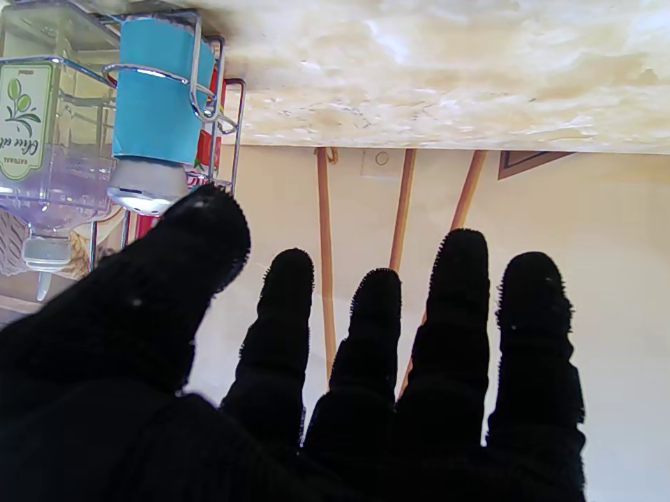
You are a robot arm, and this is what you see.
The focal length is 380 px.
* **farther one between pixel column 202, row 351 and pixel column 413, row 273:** Pixel column 202, row 351
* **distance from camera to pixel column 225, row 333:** 18 in
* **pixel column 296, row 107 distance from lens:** 12 in
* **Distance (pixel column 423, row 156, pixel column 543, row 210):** 5 in
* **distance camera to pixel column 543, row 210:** 14 in
